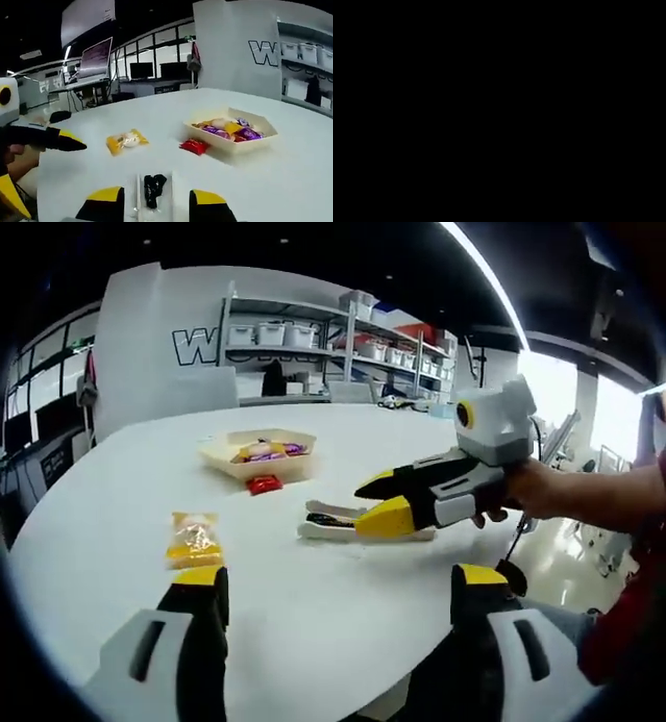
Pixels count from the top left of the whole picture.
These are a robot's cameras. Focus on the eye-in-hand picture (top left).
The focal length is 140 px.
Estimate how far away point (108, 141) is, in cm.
25.9
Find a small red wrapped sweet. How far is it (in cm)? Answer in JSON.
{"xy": [193, 145], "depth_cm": 23.1}
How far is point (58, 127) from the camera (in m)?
0.391
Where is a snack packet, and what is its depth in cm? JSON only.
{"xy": [126, 141], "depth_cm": 25.0}
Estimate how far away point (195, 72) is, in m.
2.583
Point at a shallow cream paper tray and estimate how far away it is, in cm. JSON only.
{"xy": [265, 138], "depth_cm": 17.8}
